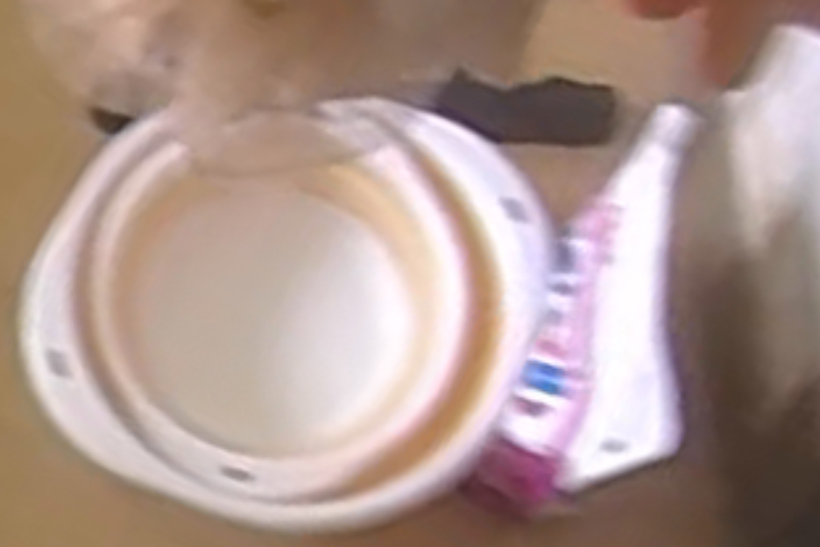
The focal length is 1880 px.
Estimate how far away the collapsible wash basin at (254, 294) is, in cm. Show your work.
Opposite edges: (17, 307), (545, 307)
Actual span ≈ 34.6 cm
Span in pixels = 545 - 17 = 528 px
Depth = focal length · actual span / span in pixels = 1880 · 34.6 / 528 = 123.2 cm
